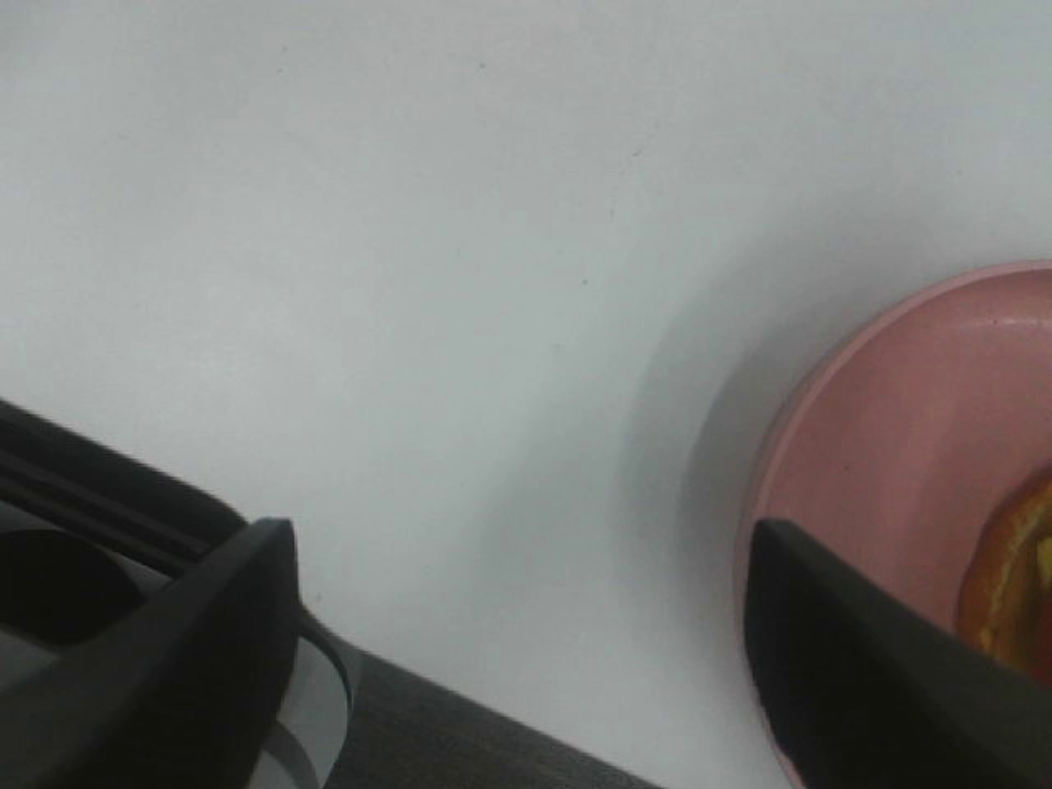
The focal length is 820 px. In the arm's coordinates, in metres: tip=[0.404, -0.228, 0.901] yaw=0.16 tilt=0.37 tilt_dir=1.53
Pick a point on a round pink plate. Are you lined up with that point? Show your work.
Round pink plate: pixel (898, 442)
Spot straight below the gripper: (480, 455)
Gap right in the image ≈ 0.138 m
Gap up in the image ≈ 0.004 m
Image right, in the arm's axes = (cos(yaw), sin(yaw)) = (cos(0.16), sin(0.16)) = (0.987, 0.159)
Image up, in the arm's axes = (-sin(yaw), cos(yaw)) = (-0.159, 0.987)
Move = gap right × image right + gap up × image up = 0.138 × (0.987, 0.159) + 0.004 × (-0.159, 0.987) = (0.136, 0.026) m
New position = tip + move = (0.404, -0.228) + (0.136, 0.026) = (0.540, -0.202) m
Length of the move = √(0.136² + 0.026²) = 0.138 m
Lined up (within 0.02 m)? 0.138 ≥ 0.02, so no
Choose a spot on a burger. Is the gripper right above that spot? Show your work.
Burger: pixel (1023, 574)
Spot straight below the gripper: (480, 455)
Gap right in the image ≈ 0.161 m
Gap up in the image ≈ -0.032 m
Image right, in the arm's axes = (cos(yaw), sin(yaw)) = (cos(0.16), sin(0.16)) = (0.987, 0.159)
Image up, in the arm's axes = (-sin(yaw), cos(yaw)) = (-0.159, 0.987)
Move = gap right × image right + gap up × image up = 0.161 × (0.987, 0.159) + (-0.032) × (-0.159, 0.987) = (0.164, -0.006) m
New position = tip + move = (0.404, -0.228) + (0.164, -0.006) = (0.568, -0.234) m
Length of the move = √(0.164² + (-0.006)²) = 0.164 m
Lined up (within 0.02 m)? 0.164 ≥ 0.02, so no
